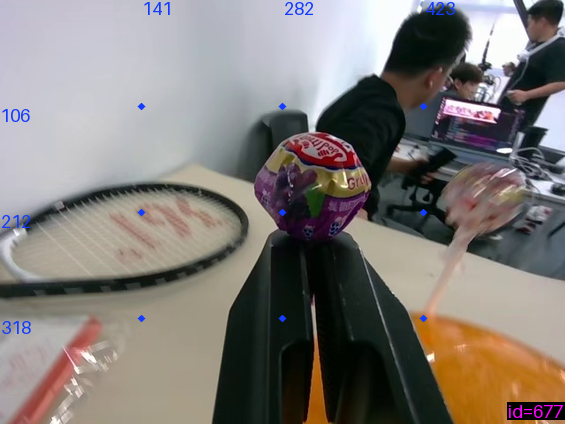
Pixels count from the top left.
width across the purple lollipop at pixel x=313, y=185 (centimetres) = 2.6
